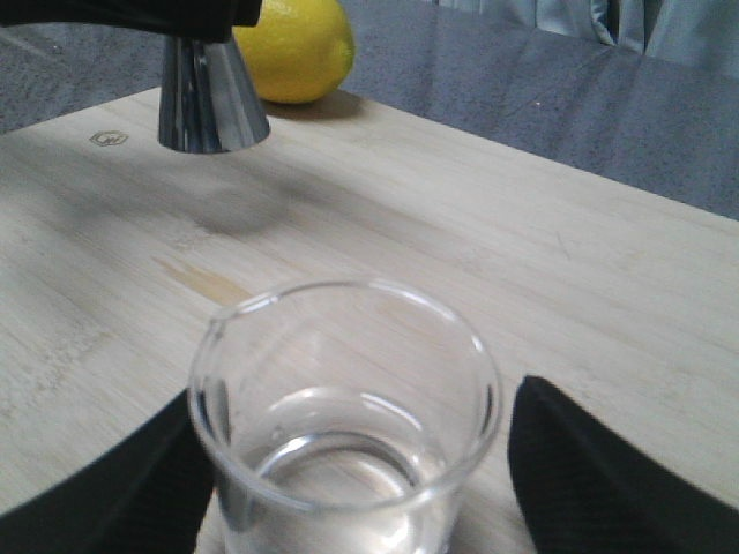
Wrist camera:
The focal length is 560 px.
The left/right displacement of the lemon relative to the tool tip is 3.6 cm left.
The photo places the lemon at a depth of 28.9 cm.
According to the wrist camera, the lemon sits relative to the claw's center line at 7.2 cm up.
